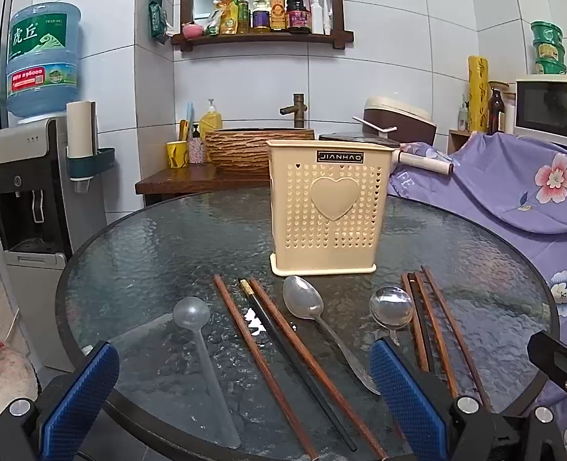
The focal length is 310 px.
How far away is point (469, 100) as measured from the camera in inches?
45.32

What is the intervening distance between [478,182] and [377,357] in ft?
3.28

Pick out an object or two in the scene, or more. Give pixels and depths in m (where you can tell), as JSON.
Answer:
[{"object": "round glass table", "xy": [144, 265]}, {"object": "steel spoon", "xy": [315, 316], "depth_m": 0.295}, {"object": "clear plastic spoon", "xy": [203, 352]}]

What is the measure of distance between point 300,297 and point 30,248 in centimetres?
96.6

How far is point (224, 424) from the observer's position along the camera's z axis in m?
0.18

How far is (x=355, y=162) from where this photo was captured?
33.4 centimetres

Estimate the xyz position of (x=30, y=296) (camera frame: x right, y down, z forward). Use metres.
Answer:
(-0.882, 0.220, 0.817)

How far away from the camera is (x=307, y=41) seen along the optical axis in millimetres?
1177

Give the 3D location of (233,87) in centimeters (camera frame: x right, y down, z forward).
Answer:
(-20.2, -62.9, 126.2)

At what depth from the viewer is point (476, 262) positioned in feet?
1.42

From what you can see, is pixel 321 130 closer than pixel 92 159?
No

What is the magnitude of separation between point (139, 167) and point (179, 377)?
3.040ft

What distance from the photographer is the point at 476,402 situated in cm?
6.5

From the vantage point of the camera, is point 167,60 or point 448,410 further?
point 167,60

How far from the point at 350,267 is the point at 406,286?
0.248ft

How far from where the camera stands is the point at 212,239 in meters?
0.49

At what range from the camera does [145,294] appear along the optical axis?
328mm

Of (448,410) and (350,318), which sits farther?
(350,318)
